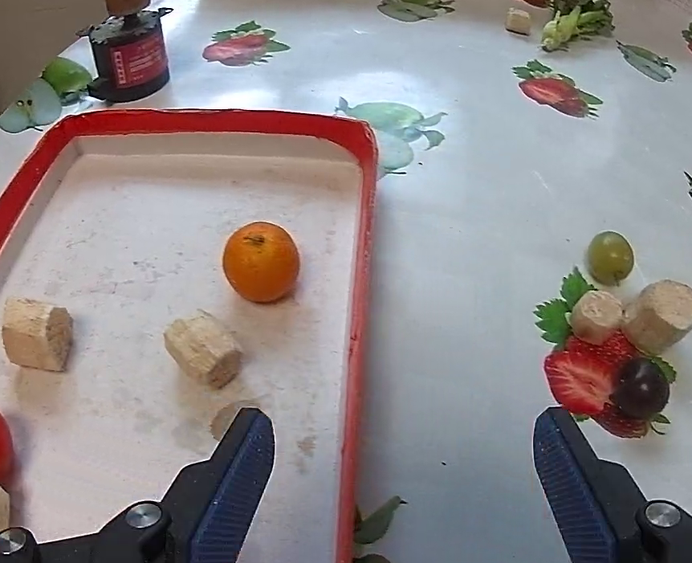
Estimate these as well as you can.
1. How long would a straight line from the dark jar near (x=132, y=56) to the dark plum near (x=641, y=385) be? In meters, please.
approx. 0.379 m
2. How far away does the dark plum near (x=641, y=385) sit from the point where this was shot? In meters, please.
approx. 0.184 m
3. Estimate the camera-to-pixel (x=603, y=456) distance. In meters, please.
approx. 0.183 m
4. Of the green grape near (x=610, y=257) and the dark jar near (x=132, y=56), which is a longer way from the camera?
the dark jar
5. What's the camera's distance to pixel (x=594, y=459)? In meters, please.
approx. 0.085 m
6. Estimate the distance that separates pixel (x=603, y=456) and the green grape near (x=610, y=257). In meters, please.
approx. 0.104 m
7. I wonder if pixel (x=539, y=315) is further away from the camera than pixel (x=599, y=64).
no
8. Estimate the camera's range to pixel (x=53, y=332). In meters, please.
approx. 0.191 m
